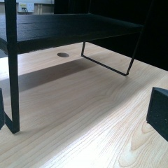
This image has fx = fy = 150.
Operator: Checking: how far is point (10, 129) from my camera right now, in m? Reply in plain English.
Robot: The depth of point (10, 129) is 0.280 m.
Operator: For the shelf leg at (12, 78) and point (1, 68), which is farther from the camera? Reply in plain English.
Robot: Between the shelf leg at (12, 78) and point (1, 68), the greater distance from the camera belongs to point (1, 68).
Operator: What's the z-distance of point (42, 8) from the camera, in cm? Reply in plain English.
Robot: The depth of point (42, 8) is 170.3 cm.
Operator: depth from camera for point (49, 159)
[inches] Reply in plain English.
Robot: Point (49, 159) appears at a camera distance of 9.9 in.
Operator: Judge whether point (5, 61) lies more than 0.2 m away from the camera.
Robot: yes
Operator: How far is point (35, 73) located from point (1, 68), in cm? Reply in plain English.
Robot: The Euclidean distance from point (35, 73) to point (1, 68) measures 12.6 cm.
